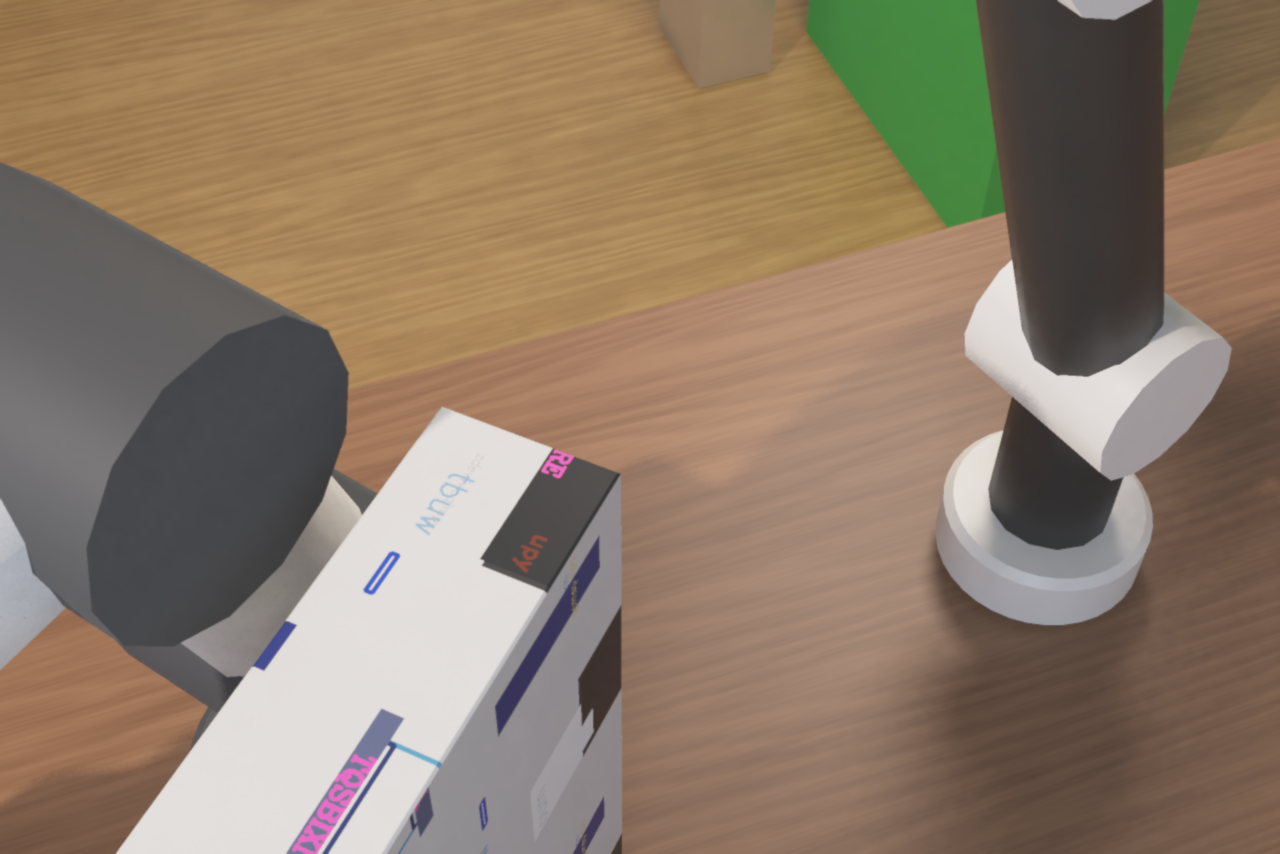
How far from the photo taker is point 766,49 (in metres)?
2.04

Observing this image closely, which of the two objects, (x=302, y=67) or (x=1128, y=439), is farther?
(x=302, y=67)

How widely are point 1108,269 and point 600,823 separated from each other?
26.5cm

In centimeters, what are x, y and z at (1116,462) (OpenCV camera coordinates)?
(19.4, 1.4, 70.0)

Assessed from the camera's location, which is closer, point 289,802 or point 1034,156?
point 289,802

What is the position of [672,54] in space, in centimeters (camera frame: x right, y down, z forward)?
(4.0, -45.4, 208.9)

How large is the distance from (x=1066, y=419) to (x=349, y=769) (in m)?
0.39

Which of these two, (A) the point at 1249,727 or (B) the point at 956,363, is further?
(B) the point at 956,363

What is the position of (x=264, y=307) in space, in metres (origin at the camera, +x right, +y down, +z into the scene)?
(-0.096, -0.031, 0.440)

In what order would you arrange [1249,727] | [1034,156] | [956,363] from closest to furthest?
[1034,156] < [1249,727] < [956,363]

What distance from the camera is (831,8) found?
2022 mm

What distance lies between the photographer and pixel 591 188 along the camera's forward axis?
1931mm

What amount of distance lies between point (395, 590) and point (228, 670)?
0.547 feet

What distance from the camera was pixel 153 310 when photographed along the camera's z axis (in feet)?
1.40

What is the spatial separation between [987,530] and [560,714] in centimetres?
34.7

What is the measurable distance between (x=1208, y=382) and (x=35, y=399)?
0.48m

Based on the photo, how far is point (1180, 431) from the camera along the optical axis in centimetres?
72.2

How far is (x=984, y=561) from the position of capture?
2.541 ft

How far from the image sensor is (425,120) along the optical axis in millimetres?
2006

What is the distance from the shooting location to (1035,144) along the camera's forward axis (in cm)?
55.7

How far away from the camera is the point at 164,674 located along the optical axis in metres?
0.62

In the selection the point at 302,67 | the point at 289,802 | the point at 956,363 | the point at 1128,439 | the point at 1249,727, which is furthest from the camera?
the point at 302,67

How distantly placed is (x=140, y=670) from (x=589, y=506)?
0.39m
